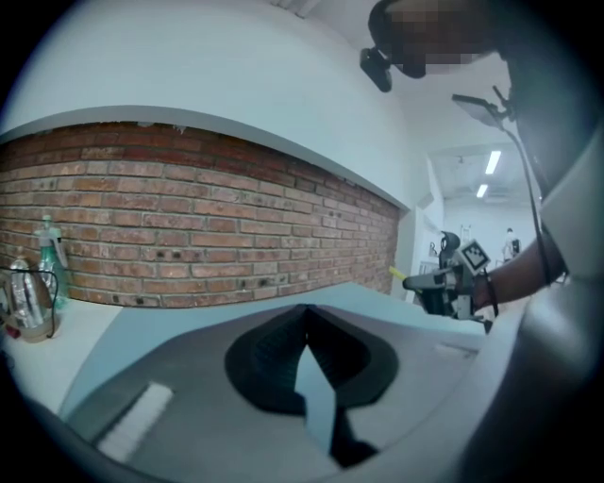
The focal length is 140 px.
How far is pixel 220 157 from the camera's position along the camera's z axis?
453 mm

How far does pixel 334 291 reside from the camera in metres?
0.77

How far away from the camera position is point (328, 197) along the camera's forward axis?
30.83 inches

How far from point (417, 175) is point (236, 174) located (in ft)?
5.77

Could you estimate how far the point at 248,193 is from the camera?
534 millimetres

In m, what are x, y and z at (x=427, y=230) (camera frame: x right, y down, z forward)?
(3.024, -0.174, 2.827)

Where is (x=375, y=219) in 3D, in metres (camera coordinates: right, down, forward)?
(0.597, -0.154, 1.111)

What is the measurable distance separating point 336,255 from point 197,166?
81.2cm

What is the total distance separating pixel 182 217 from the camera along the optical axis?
0.41 m

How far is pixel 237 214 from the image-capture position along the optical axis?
1.693ft

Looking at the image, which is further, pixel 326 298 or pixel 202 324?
pixel 326 298

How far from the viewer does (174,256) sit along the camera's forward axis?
39.4 cm

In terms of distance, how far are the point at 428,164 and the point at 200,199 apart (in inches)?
80.03

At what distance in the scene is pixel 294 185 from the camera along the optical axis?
2.139 ft

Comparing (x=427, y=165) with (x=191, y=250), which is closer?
(x=191, y=250)

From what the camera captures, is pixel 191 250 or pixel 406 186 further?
pixel 406 186

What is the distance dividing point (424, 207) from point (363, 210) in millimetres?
1096

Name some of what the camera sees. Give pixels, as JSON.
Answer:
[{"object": "knife", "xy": [397, 273]}]
